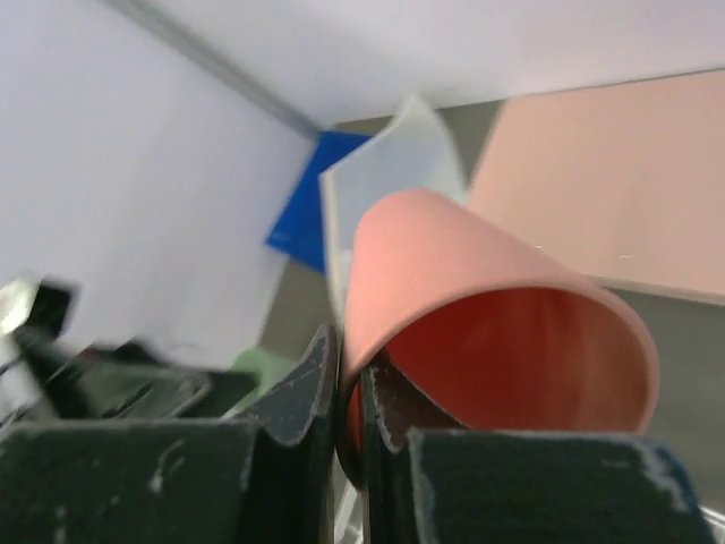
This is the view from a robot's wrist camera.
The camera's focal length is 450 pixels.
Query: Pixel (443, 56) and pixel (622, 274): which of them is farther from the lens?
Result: pixel (443, 56)
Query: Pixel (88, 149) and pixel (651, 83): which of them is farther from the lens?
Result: pixel (88, 149)
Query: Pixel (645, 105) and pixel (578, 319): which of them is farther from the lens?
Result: pixel (645, 105)
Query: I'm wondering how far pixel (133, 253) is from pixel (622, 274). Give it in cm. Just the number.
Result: 67.0
